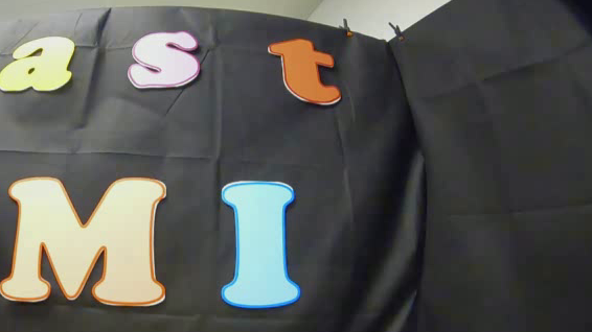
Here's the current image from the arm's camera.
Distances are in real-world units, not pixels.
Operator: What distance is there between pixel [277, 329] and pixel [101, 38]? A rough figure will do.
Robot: 41 inches
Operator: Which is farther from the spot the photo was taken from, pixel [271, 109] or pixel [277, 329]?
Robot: Pixel [271, 109]
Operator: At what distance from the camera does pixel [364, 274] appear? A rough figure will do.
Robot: 31 inches
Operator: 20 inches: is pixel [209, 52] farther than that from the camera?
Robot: Yes
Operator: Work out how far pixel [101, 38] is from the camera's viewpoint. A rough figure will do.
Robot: 33 inches
